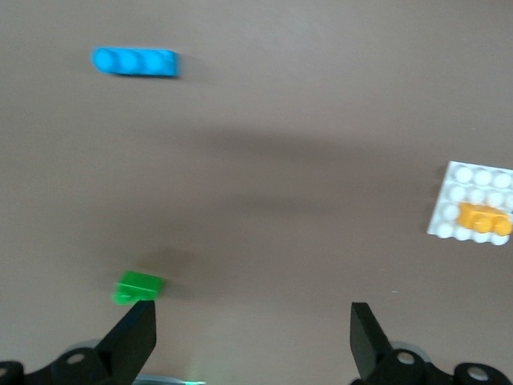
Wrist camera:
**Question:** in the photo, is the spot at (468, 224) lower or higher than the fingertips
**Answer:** In the photo, the spot at (468, 224) appears higher than the fingertips.

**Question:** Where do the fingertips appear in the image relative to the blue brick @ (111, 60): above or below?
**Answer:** The fingertips appear below the blue brick @ (111, 60) in the image.

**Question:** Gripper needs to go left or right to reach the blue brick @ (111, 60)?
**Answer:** Confirmed: left.

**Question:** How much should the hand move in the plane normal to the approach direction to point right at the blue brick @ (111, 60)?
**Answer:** You'd move 0.202 meters to the left and 0.198 meters up.

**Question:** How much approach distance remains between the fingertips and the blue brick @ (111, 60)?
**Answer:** Close to 0.276 meters.

